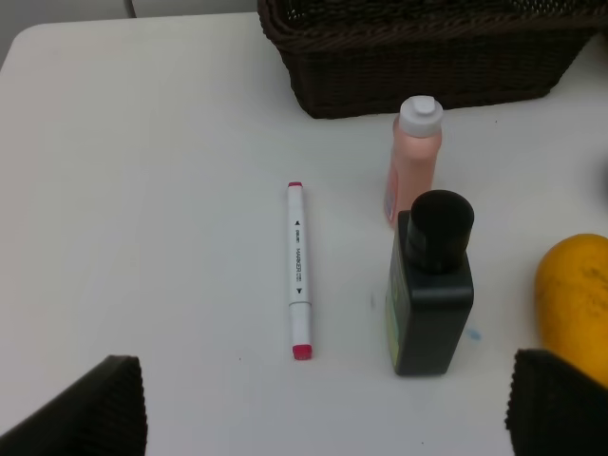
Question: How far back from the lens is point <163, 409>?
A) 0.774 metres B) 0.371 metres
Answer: B)

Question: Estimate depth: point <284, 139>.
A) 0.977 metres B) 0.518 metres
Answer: B)

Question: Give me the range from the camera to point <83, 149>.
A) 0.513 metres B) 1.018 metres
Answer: A)

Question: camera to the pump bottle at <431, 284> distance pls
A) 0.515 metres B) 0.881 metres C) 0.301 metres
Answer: C)

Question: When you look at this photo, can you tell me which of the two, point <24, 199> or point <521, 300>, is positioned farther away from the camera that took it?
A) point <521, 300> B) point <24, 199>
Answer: B)

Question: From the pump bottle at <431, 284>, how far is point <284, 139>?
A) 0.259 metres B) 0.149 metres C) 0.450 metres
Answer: A)

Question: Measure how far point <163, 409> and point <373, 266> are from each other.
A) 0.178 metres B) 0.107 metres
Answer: A)

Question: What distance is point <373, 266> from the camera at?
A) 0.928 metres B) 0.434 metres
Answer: B)

